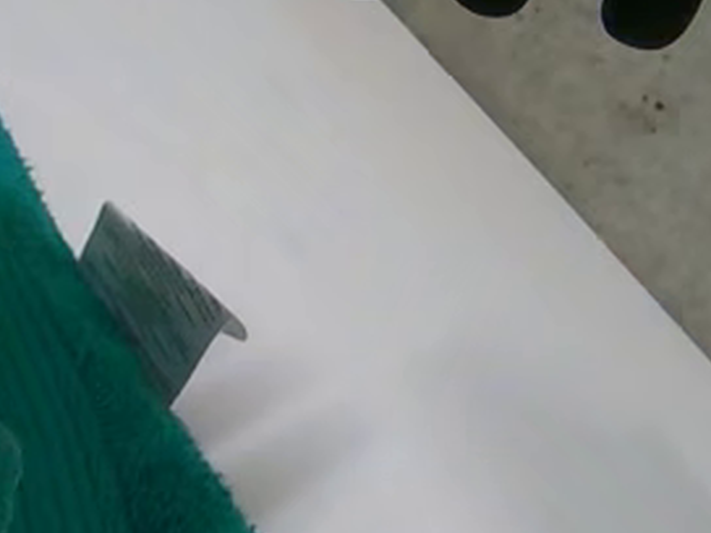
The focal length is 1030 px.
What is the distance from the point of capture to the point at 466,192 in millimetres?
569

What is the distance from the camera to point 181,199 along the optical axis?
0.354 metres

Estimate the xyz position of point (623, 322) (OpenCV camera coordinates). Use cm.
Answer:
(14.6, 3.3, 60.6)

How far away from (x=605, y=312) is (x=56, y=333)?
43.1 cm

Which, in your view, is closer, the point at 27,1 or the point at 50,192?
the point at 50,192

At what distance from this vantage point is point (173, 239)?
333mm

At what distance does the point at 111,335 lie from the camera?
8.87 inches

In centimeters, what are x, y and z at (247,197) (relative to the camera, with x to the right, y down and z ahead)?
(-4.1, -2.6, 38.7)

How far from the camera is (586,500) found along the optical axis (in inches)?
16.17

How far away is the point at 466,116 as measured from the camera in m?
0.677

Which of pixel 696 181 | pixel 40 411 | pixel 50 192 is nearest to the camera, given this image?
pixel 40 411

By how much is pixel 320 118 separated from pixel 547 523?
215mm

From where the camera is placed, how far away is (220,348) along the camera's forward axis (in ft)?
1.016

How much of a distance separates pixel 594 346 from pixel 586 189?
0.588ft

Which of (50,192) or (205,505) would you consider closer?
(205,505)

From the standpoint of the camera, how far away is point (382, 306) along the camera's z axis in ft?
1.324

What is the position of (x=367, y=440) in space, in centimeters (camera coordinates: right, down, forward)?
(0.3, 5.6, 33.1)

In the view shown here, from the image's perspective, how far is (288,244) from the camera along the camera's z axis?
1.260 ft

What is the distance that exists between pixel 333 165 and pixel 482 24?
0.930 ft

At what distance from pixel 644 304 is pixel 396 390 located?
338mm

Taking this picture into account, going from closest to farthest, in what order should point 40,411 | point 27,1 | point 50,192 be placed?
point 40,411, point 50,192, point 27,1

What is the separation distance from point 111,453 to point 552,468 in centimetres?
24.6

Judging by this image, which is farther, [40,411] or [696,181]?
[696,181]
